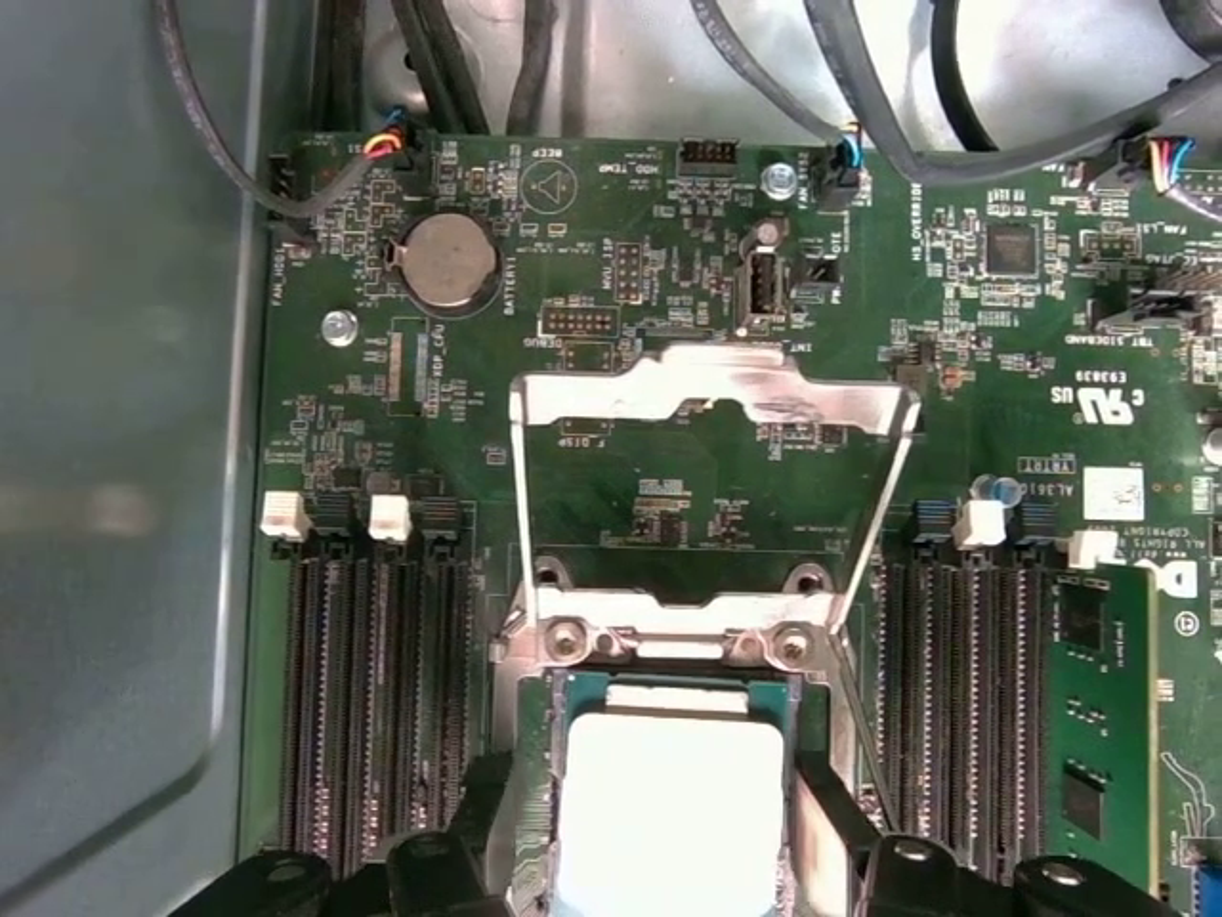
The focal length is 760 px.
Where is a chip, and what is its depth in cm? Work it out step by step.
Location: (673, 814)
Opposite edges: (558, 798), (783, 810)
Span in pixels = √((783 − 558)² + (810 − 798)²) = 225 px
Physical span ≈ 4.4 cm
Distance = focal length × physical span ÷ span in pixels = 760 × 4.4 ÷ 225 = 14.9 cm
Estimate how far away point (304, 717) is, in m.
0.156
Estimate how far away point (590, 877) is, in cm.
14.8
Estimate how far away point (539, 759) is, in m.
0.157
